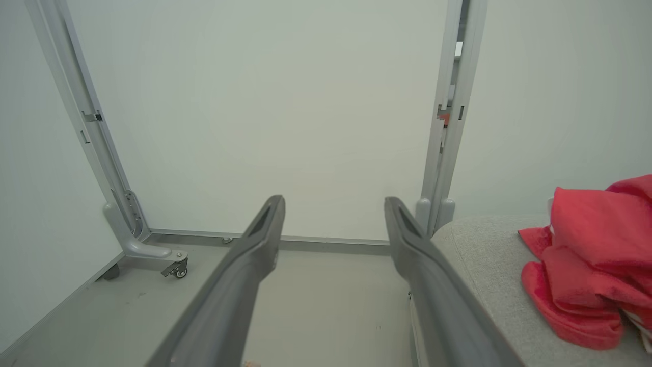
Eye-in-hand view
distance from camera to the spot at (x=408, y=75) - 57.9 centimetres.
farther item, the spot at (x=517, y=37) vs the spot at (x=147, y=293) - The spot at (x=147, y=293).
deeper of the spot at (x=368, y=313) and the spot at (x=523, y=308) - The spot at (x=368, y=313).
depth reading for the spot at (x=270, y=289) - 70.8 centimetres.
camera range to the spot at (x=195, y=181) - 76.4 centimetres.
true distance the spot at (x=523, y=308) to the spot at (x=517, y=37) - 54.9 centimetres.
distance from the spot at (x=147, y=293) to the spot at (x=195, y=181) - 35.1 centimetres.
